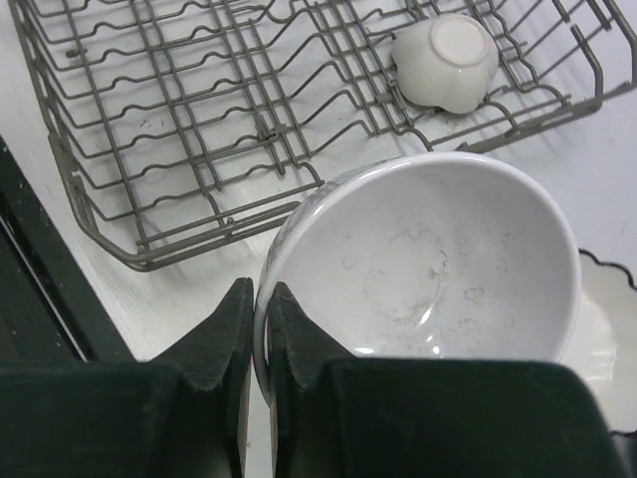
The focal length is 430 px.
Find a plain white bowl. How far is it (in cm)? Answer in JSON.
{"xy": [422, 258], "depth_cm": 17.6}
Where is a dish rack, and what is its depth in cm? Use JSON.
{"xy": [217, 102], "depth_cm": 38.9}
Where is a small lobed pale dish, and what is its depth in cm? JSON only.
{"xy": [618, 356], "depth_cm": 35.3}
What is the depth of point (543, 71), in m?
0.433
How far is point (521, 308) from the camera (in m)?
0.161
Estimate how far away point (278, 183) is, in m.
0.378
